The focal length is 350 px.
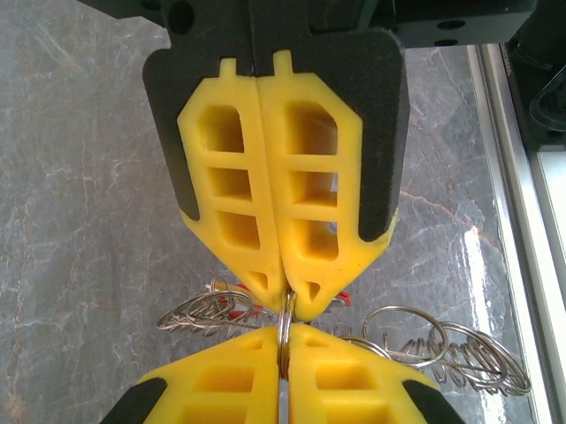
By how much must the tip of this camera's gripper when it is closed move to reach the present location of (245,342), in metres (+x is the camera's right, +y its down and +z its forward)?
(-0.009, -0.005, -0.014)

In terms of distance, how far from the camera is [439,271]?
0.251 m

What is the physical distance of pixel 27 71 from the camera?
417mm

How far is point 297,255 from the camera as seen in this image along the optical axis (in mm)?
81

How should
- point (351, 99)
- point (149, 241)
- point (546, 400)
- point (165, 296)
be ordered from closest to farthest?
point (351, 99) < point (546, 400) < point (165, 296) < point (149, 241)

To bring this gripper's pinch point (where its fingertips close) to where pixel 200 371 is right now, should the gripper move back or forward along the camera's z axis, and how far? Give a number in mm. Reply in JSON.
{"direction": "back", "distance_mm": 26}

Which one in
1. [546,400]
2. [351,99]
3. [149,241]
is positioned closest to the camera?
[351,99]

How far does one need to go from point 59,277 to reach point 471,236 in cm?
33.8

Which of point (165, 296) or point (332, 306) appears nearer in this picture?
point (332, 306)

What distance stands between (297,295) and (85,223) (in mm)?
293

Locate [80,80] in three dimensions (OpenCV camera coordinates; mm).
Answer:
(-227, -151, 394)

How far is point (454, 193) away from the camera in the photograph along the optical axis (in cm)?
27.2

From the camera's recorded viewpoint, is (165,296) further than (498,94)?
No

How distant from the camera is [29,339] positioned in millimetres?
280

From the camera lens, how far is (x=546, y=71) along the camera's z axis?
0.287m

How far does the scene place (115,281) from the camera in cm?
28.9

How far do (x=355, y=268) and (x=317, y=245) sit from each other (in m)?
0.011

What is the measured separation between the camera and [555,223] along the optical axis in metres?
0.252

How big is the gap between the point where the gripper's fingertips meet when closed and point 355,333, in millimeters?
167

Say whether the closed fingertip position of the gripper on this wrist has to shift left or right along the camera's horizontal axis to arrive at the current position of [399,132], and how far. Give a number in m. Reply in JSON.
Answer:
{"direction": "right", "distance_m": 0.020}

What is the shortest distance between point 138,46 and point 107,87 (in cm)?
6.4

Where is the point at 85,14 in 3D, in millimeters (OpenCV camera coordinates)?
(-249, -255, 443)

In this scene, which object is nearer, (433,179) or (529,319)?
(529,319)

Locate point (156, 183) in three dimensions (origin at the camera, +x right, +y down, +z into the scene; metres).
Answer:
(-0.113, -0.027, 0.321)

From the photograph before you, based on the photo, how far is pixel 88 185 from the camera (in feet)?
1.093

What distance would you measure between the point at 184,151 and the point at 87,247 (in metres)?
0.273

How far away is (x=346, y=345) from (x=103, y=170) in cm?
32.7
